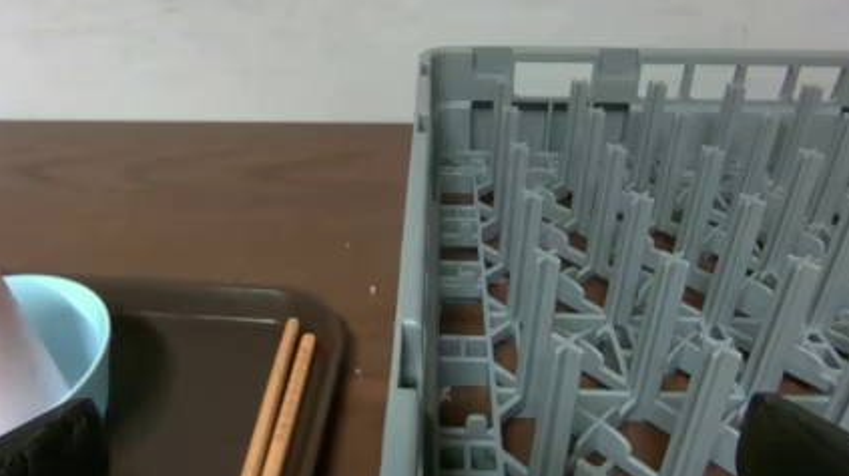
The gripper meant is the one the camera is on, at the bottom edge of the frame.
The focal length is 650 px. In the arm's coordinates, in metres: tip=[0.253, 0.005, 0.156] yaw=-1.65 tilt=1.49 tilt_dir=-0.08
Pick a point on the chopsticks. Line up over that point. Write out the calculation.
Chopsticks: pixel (269, 438)
Going straight down, the gripper lands: below the image
Gap right in the image ≈ -0.066 m
Gap up in the image ≈ 0.140 m
Image right, in the arm's axes = (cos(yaw), sin(yaw)) = (cos(-1.65), sin(-1.65)) = (-0.079, -0.997)
Image up, in the arm's axes = (-sin(yaw), cos(yaw)) = (0.997, -0.079)
Move = gap right * image right + gap up * image up = -0.066 * (-0.079, -0.997) + 0.140 * (0.997, -0.079) = (0.145, 0.055) m
Target = tip + move = (0.253, 0.005) + (0.145, 0.055) = (0.398, 0.060) m
Distance to move = sqrt(0.145^2 + 0.055^2) = 0.155 m
Lined up before moving (within 0.02 m)? 0.155 >= 0.02, so no
